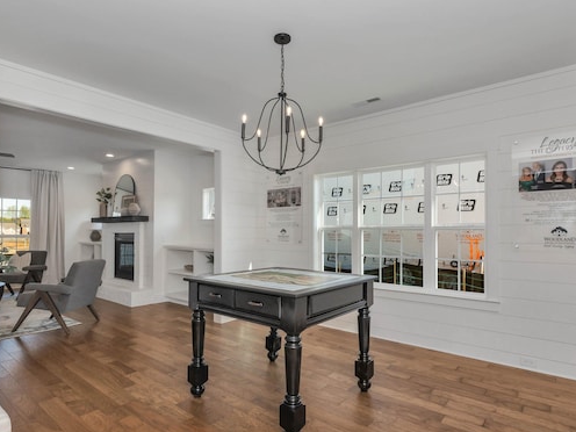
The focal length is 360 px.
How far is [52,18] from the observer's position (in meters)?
2.40

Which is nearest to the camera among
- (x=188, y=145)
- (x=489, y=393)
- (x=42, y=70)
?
(x=489, y=393)

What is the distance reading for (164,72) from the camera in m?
3.19

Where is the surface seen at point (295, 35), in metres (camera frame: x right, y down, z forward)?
(0.05, -1.27, 2.57)

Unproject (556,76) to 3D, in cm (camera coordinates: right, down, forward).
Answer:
(230, -119, 310)

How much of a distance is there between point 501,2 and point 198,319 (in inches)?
115

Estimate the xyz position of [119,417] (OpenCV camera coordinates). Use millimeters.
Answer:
(-1105, 1319, 2306)

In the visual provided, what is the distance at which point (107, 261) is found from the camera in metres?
6.61

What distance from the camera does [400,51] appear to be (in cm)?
281

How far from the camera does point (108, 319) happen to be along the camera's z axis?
4832 millimetres

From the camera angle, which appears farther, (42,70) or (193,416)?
(42,70)

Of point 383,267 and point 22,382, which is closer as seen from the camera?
point 22,382

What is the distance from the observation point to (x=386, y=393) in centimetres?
266

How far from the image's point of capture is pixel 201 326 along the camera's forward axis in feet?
8.87

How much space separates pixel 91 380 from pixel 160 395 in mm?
696

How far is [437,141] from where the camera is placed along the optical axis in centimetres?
376

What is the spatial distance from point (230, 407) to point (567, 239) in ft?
9.89

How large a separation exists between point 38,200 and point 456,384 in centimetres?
847

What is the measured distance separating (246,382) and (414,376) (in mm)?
1396

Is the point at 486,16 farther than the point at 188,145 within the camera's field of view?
No

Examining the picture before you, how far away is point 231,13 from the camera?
2321mm

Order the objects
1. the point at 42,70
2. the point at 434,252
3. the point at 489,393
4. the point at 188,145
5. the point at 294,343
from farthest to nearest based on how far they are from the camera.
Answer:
the point at 188,145 → the point at 434,252 → the point at 42,70 → the point at 489,393 → the point at 294,343

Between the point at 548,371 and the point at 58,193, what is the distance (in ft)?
29.6
